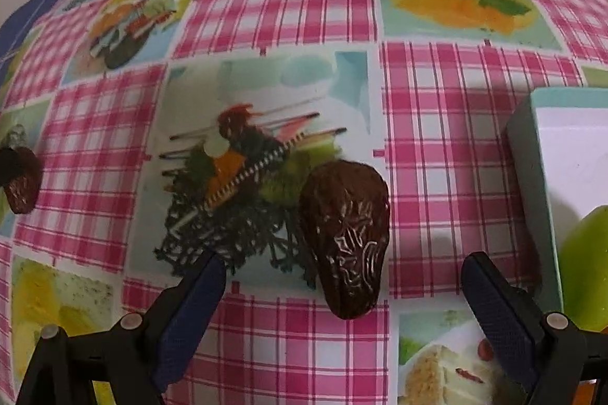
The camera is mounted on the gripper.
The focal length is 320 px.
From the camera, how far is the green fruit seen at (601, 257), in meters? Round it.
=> 0.08 meters, roughly.
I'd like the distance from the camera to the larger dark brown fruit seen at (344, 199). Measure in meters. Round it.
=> 0.10 meters, roughly.
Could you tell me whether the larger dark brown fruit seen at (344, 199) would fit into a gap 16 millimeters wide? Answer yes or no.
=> No.
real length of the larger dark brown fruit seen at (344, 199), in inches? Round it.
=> Around 2 inches, longest side.
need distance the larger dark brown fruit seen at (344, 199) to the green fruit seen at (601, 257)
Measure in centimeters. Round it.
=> Straight line: 9 centimeters.
